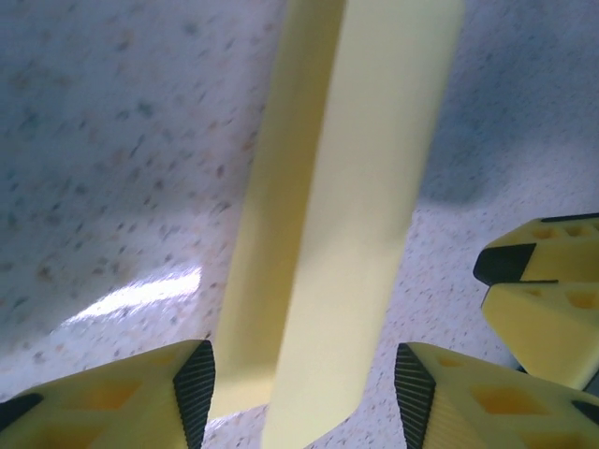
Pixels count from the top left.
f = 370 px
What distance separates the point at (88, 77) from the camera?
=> Roughly 9.1 cm.
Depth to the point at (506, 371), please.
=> Maybe 7.1 cm.
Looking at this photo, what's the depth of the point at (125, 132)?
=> Close to 10.0 cm.
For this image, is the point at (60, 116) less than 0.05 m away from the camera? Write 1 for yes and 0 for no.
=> 0
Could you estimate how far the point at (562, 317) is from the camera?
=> 11.4 cm, roughly.
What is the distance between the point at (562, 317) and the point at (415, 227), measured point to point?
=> They're about 9.2 cm apart.
